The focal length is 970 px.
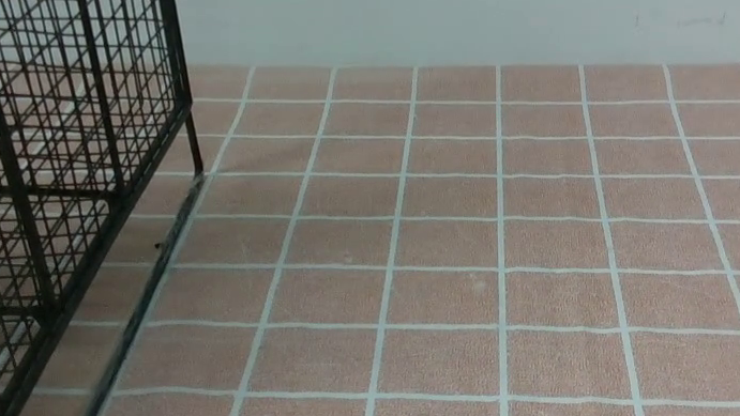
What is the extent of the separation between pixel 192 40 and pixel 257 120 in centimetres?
8.3

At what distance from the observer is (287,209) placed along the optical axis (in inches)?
18.92

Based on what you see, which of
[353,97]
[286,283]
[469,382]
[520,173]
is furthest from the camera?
[353,97]

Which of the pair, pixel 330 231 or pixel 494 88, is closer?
pixel 330 231

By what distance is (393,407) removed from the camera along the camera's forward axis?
359 mm

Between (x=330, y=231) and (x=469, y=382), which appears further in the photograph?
(x=330, y=231)

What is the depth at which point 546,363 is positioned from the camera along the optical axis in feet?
1.223

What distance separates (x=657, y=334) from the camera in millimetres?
383

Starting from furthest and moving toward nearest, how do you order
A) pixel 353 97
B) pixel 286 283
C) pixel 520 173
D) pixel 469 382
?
1. pixel 353 97
2. pixel 520 173
3. pixel 286 283
4. pixel 469 382

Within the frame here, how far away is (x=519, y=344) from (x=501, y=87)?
0.232 meters

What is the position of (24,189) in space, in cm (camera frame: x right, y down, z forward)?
(-10.7, -0.5, 31.1)

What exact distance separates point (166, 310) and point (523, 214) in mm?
171

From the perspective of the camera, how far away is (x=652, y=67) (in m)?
0.586

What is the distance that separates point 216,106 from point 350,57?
0.289 ft

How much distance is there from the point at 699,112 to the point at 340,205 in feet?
0.698

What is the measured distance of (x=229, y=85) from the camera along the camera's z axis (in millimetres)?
600

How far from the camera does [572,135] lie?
0.523 metres

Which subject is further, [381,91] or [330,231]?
[381,91]

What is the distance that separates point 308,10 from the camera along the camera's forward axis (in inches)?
23.17

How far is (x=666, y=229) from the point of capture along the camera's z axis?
0.444 metres

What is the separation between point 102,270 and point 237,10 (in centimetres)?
21.2

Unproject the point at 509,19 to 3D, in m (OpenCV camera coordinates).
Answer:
(0.083, -0.112, 0.580)

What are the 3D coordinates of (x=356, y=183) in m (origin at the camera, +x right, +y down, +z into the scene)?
(-0.007, -0.012, 0.496)
